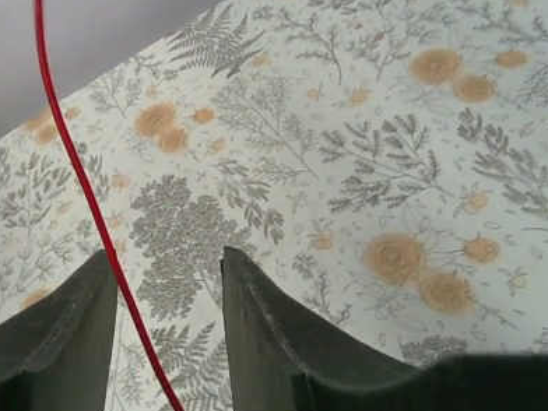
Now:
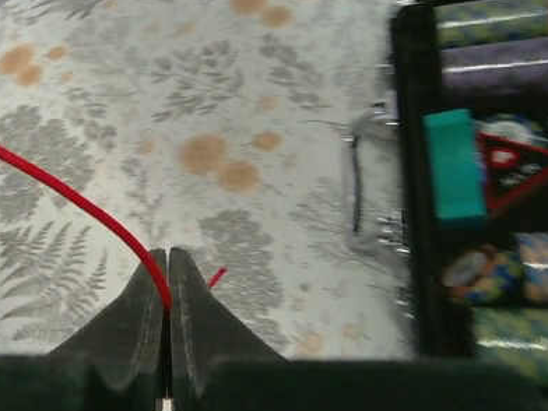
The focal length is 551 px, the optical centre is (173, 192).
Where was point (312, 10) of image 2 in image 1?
[522, 83]
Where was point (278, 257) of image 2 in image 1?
hidden
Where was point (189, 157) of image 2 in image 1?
[380, 260]
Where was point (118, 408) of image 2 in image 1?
on the gripper
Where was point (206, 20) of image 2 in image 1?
[383, 87]
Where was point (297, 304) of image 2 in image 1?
out of view
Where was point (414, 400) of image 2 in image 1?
on the gripper
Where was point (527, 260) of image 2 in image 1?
out of view
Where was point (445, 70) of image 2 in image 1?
out of view
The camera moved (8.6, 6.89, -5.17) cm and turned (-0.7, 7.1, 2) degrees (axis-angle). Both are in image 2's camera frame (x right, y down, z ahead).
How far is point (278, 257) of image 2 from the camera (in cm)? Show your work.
Match in image 1: hidden, so can't triangulate
Depth ≈ 38.5 cm
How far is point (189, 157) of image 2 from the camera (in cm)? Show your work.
Match in image 1: (380, 260)
Lens distortion: small
With the camera's turn undone = (380, 260) rotated by (0.7, -7.1, -2) degrees = (307, 245)
Disparity in x = 307 - 189 = 118 px
Pixels from centre = 307 - 173 = 134 px
Depth = (focal length × move right - pixels from centre × move ahead) / disparity = (551 × 8.6 - 134 × (-5.17)) / 118 = (4738.6 - (-692.78)) / 118 = 5431.38 / 118 = 46.0 cm
